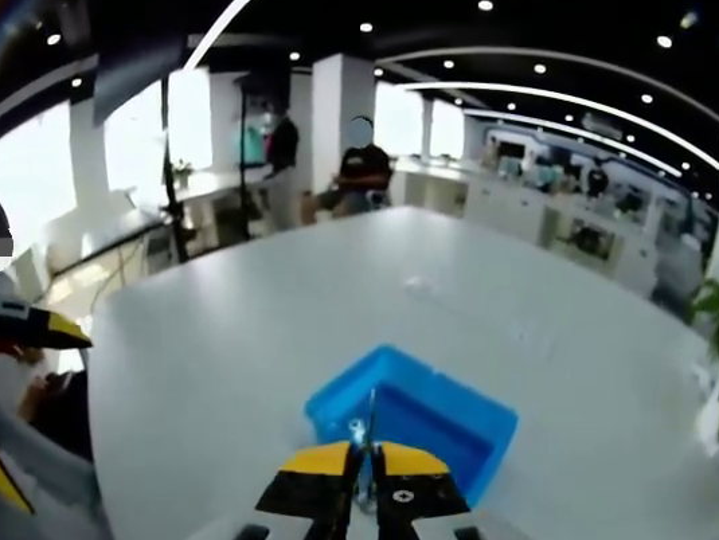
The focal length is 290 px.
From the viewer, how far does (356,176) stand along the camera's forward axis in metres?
2.198

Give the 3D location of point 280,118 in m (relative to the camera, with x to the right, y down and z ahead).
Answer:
(-0.674, -1.319, 2.152)

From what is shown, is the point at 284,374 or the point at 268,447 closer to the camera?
the point at 268,447

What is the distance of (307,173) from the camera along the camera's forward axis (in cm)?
412.9

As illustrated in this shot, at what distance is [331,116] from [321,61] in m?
0.954

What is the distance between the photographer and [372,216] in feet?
3.255

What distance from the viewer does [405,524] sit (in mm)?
46

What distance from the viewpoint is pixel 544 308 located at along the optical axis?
19.21 inches

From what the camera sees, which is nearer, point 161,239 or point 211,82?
point 161,239

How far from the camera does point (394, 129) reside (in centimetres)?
468.4

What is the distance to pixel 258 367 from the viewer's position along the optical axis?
0.340 meters

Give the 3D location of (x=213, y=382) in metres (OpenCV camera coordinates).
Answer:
(-0.188, 0.137, 0.308)

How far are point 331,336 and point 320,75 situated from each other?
4178mm

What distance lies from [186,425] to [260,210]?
85.82 inches

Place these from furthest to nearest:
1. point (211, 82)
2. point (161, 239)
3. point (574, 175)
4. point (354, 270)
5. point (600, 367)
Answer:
point (574, 175) > point (211, 82) > point (161, 239) > point (354, 270) > point (600, 367)

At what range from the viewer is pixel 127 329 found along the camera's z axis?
38.7cm

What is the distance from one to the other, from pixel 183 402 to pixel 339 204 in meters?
2.090
